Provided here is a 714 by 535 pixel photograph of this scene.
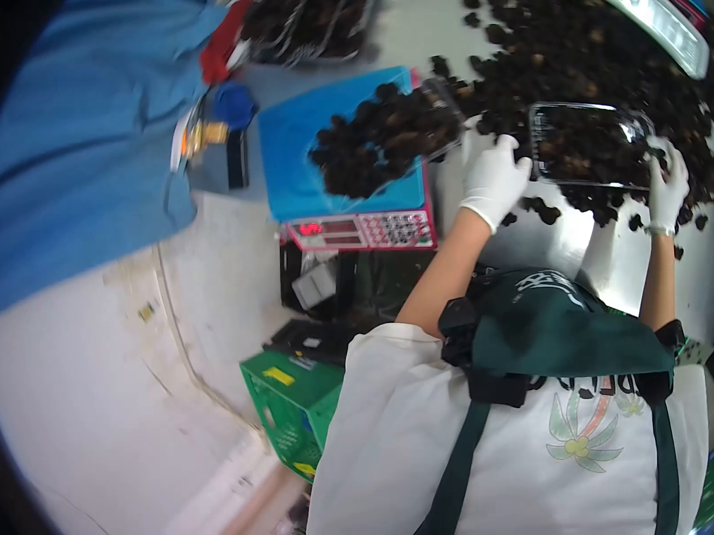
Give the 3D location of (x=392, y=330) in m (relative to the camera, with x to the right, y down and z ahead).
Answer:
(0.041, 0.075, 0.318)

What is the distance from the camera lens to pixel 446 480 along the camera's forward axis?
0.426 feet

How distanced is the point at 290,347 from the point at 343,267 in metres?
0.485

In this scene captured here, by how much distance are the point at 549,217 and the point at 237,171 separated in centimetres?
70.8

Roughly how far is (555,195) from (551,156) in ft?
0.294

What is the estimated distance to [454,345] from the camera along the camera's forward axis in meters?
0.213

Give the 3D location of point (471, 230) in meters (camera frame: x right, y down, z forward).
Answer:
(0.129, -0.043, 0.289)

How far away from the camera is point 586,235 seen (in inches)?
13.80

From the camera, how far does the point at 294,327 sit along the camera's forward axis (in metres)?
1.062

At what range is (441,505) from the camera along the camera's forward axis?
0.384 ft

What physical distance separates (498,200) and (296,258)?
1451 mm

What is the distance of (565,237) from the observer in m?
0.374

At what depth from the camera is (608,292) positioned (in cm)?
36.7

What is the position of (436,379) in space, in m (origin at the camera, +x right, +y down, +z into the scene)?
(0.063, 0.093, 0.205)

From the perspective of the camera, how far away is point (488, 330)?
0.637 feet

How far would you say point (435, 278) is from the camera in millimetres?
313

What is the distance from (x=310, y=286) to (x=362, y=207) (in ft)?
3.738
